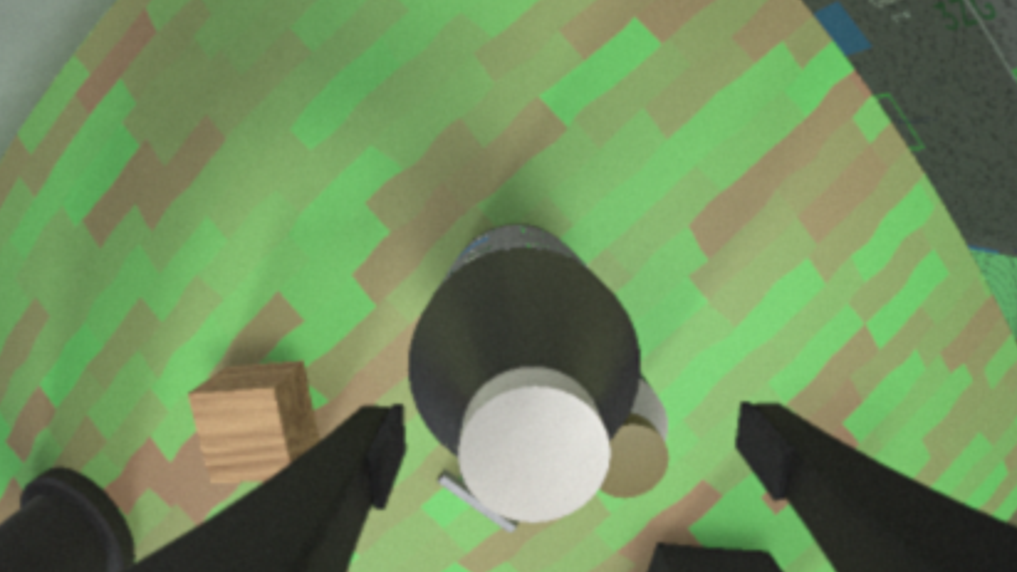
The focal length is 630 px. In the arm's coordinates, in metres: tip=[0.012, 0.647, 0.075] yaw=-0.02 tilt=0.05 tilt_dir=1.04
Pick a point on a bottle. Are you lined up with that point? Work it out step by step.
Bottle: at (530, 412)
Where the gripper would land: (569, 412)
Offset right in the picture ≈ -0.008 m
Offset up in the picture ≈ 0.000 m
Picture right, in the arm's axes = (cos(yaw), sin(yaw)) = (cos(-0.02), sin(-0.02)) = (1.000, -0.020)
Picture up, in the arm's axes = (-sin(yaw), cos(yaw)) = (0.020, 1.000)
Move = offset right × picture right + offset up × picture up = -0.008 × (1.000, -0.020) + 0.000 × (0.020, 1.000) = (-0.008, 0.000) m
Target = tip + move = (0.012, 0.647) + (-0.008, 0.000) = (0.004, 0.647) m
Length of the move = √((-0.008)² + 0.000²) = 0.008 m
Lined up (within 0.02 m)? 0.008 < 0.02, so yes
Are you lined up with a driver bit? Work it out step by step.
Driver bit: at (461, 494)
Where the gripper would land: (569, 412)
Offset right in the picture ≈ -0.036 m
Offset up in the picture ≈ -0.117 m
Picture right, in the arm's axes = (cos(yaw), sin(yaw)) = (cos(-0.02), sin(-0.02)) = (1.000, -0.020)
Picture up, in the arm's axes = (-sin(yaw), cos(yaw)) = (0.020, 1.000)
Move = offset right × picture right + offset up × picture up = -0.036 × (1.000, -0.020) + (-0.117) × (0.020, 1.000) = (-0.038, -0.116) m
Target = tip + move = (0.012, 0.647) + (-0.038, -0.116) = (-0.026, 0.531) m
Length of the move = √((-0.038)² + (-0.116)²) = 0.122 m
Lined up (within 0.02 m)? 0.122 ≥ 0.02, so no
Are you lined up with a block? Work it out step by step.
Block: at (253, 419)
Where the gripper would land: (569, 412)
Offset right in the picture ≈ -0.130 m
Offset up in the picture ≈ -0.063 m
Picture right, in the arm's axes = (cos(yaw), sin(yaw)) = (cos(-0.02), sin(-0.02)) = (1.000, -0.020)
Picture up, in the arm's axes = (-sin(yaw), cos(yaw)) = (0.020, 1.000)
Move = offset right × picture right + offset up × picture up = -0.130 × (1.000, -0.020) + (-0.063) × (0.020, 1.000) = (-0.131, -0.060) m
Target = tip + move = (0.012, 0.647) + (-0.131, -0.060) = (-0.119, 0.587) m
Length of the move = √((-0.131)² + (-0.060)²) = 0.144 m
Lined up (within 0.02 m)? 0.144 ≥ 0.02, so no
